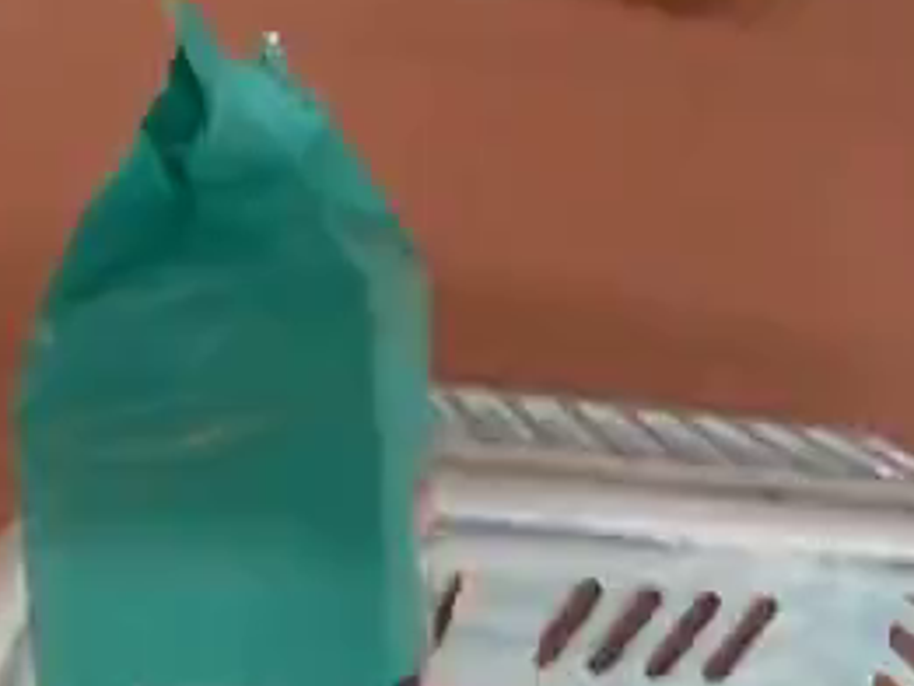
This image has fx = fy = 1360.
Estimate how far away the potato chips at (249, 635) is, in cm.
10.4
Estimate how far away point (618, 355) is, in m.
0.443
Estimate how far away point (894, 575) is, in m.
0.281
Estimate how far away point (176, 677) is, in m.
0.103
